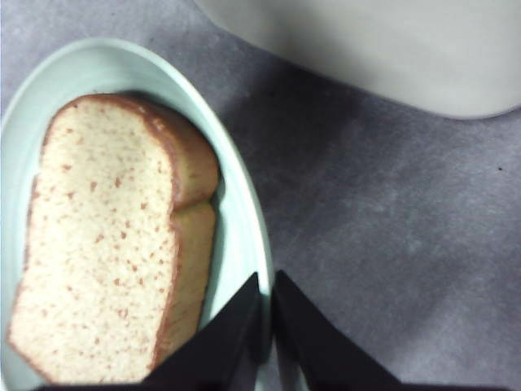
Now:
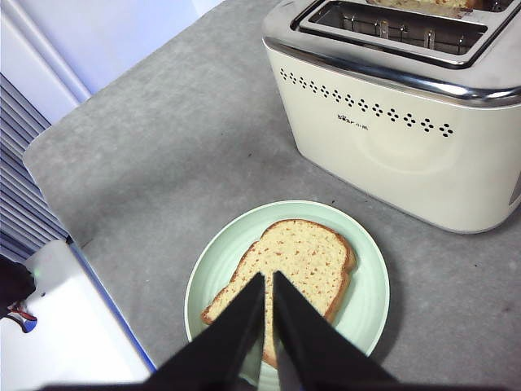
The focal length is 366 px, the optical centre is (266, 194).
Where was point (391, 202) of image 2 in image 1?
[353, 83]
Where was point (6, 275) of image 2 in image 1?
out of view
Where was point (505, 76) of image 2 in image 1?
out of view
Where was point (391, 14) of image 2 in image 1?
out of view
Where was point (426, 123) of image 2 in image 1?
out of view
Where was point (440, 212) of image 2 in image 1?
[434, 91]
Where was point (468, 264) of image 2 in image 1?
[486, 167]
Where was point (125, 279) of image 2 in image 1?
hidden
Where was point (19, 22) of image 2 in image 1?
out of view
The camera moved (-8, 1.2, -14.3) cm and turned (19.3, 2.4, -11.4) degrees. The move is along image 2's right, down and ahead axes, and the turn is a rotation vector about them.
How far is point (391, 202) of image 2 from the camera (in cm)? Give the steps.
Match in image 1: (353, 83)
Lens distortion: small
Corrected for the turn = (353, 83) rotated by (-19.3, -2.4, 11.4) degrees = (341, 226)
Shift in x = 341 − 391 = -50 px
Pixels from centre = 341 − 266 = 75 px
Depth = (focal length × move right − pixels from centre × move ahead) ÷ shift = (366 × (-8) − 75 × (-14.3)) ÷ (-50) = (-2928 − (-1072.5)) ÷ (-50) = -1855.5 ÷ (-50) = 37.1 cm
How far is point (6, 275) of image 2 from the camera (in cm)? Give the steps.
Match in image 1: out of view, so can't triangulate
Estimated depth ≈ 45.8 cm
